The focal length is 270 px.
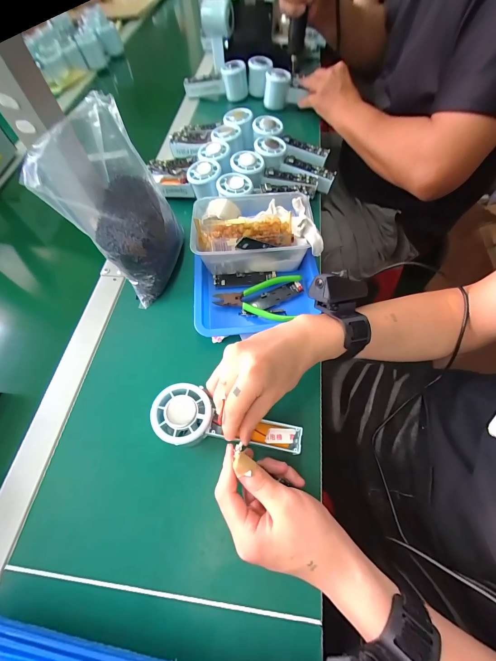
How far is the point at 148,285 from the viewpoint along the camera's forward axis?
381 millimetres

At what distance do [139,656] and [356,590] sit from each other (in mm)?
174

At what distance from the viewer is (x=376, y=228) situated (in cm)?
65.4

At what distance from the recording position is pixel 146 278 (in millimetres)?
370

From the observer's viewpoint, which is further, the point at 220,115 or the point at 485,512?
the point at 220,115

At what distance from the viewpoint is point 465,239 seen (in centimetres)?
90.6

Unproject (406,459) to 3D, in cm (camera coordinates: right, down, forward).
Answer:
(19.7, 16.1, 34.1)

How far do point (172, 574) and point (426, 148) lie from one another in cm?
61.7

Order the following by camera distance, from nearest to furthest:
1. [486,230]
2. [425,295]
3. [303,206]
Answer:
[425,295] < [303,206] < [486,230]

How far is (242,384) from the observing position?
9.05 inches

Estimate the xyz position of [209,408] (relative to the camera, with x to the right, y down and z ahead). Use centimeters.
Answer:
(-3.8, 7.8, 27.4)

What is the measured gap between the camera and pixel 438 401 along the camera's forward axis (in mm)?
340

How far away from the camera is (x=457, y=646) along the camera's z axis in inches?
7.95

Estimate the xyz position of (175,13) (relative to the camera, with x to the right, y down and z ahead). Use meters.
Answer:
(-0.364, -1.592, 1.373)

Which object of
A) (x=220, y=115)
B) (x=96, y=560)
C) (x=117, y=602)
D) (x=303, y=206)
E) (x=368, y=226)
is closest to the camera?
(x=117, y=602)

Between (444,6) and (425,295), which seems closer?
(425,295)

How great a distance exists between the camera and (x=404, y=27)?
56.1 cm

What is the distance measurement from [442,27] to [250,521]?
2.319 feet

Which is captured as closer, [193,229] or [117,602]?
[117,602]

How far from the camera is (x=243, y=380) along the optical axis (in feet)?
0.754

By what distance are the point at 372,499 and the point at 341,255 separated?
1.685ft

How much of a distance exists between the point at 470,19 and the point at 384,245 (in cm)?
35.3

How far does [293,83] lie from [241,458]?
0.797 metres
